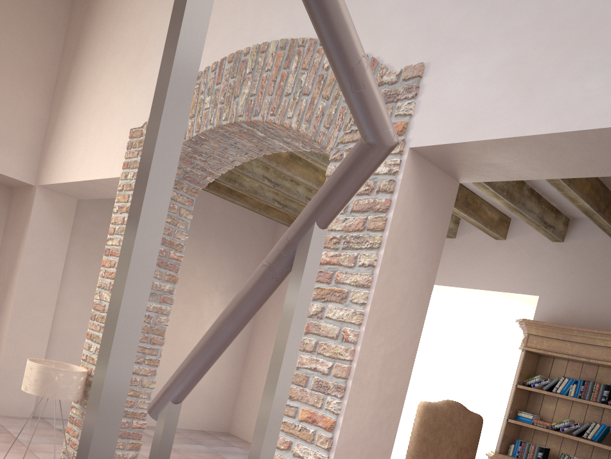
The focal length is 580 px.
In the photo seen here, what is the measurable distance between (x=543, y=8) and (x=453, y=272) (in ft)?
11.9

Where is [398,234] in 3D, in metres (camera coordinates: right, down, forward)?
(0.38, 0.02, 2.48)

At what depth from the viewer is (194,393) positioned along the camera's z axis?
23.0 ft

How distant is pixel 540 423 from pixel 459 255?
73.4 inches

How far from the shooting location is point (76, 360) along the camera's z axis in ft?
20.0

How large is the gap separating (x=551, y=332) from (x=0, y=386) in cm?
504

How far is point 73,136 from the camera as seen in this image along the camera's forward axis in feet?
17.8

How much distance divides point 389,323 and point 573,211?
2.98 m

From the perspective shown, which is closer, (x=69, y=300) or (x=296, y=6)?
(x=296, y=6)

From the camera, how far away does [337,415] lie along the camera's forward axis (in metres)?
2.32

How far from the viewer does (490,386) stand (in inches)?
316

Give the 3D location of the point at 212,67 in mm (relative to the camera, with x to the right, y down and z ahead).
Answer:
(-547, -925, 3865)

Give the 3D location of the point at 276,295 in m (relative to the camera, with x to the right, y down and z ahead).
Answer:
(-0.37, 0.82, 7.45)

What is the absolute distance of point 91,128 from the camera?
5158 mm

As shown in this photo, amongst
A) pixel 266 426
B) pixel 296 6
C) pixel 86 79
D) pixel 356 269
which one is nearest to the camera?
pixel 266 426

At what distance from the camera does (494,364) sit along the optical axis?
8.11 m

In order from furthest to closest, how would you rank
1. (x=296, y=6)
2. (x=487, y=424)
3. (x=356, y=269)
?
(x=487, y=424) > (x=296, y=6) > (x=356, y=269)

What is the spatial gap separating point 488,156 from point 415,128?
12.6 inches

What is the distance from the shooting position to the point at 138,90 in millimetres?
4634

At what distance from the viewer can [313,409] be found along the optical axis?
242 cm

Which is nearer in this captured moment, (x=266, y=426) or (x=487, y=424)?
(x=266, y=426)

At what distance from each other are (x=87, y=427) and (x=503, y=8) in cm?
223

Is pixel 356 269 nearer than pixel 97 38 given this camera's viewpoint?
Yes
